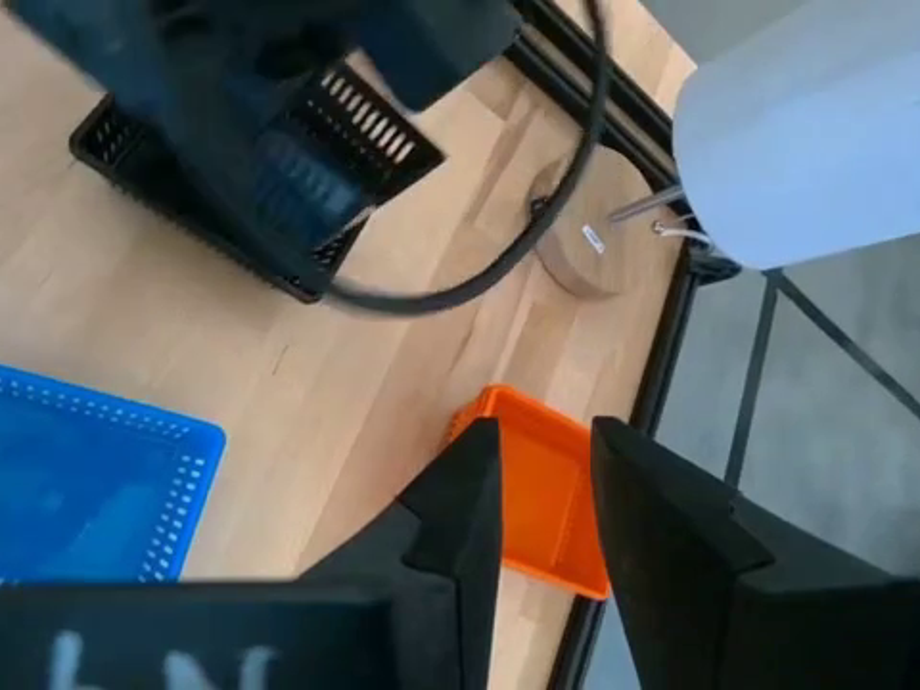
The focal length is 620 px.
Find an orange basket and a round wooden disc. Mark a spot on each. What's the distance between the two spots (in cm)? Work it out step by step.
Orange basket: pixel (552, 549), depth ≈ 52.5 cm
Round wooden disc: pixel (591, 252), depth ≈ 56.3 cm
Offset across the image ≈ 26.1 cm
Depth offset = 56.3 - 52.5 = 3.8 cm
Straight-line distance = sqrt(offset across the image^2 + depth offset^2) = sqrt(26.1^2 + 3.8^2) = 26.4 cm
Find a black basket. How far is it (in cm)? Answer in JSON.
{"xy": [340, 112], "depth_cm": 37.7}
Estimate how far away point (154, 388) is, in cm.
38.2
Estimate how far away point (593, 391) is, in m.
0.591
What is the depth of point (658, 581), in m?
0.076
